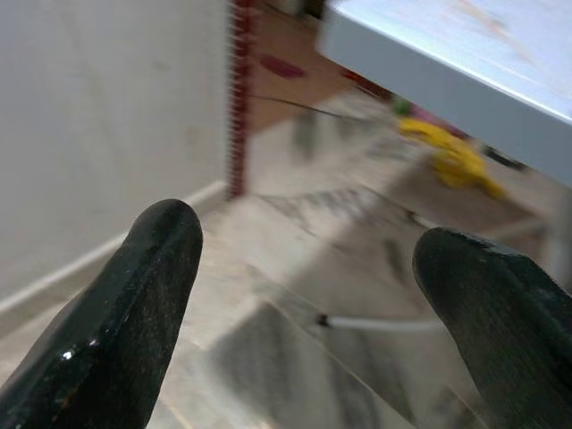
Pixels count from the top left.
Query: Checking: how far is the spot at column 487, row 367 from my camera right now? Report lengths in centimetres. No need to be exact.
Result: 7
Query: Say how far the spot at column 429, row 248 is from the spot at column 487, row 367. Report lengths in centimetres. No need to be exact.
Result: 3
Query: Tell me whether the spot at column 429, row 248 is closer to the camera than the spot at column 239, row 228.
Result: Yes
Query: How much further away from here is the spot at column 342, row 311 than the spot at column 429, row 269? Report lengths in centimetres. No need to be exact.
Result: 81
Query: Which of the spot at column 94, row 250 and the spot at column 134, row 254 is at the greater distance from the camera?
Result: spot at column 94, row 250
